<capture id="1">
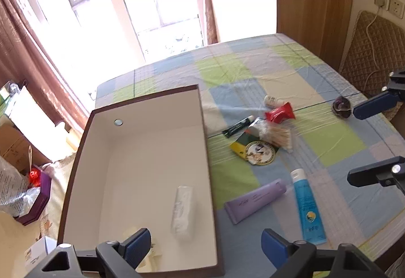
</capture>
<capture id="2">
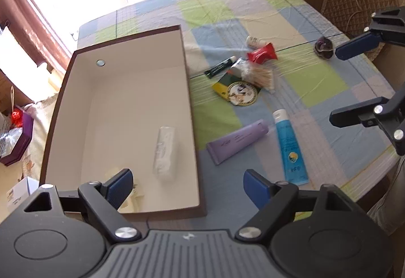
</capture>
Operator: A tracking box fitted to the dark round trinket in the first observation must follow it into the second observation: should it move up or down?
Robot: up
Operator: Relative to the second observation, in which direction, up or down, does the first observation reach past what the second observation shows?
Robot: up
